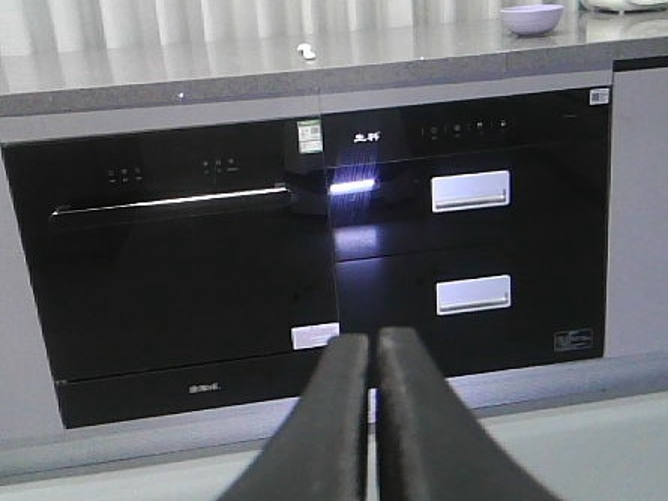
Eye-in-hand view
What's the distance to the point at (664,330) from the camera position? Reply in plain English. 1.66 m from the camera.
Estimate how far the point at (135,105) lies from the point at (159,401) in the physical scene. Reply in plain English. ~0.62 m
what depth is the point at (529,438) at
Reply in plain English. 1.60 m or so.
